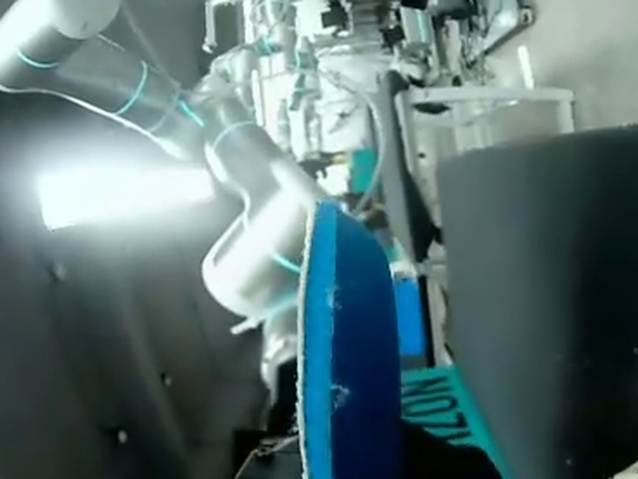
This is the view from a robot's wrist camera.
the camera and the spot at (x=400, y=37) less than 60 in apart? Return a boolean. false
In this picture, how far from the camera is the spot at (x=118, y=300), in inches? 112.1 in
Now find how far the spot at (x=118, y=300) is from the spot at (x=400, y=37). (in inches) 132.7 in
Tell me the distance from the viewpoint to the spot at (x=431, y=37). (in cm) 260.7 cm
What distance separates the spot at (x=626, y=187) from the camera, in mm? 142 mm
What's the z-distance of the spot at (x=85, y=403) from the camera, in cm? 225.4 cm
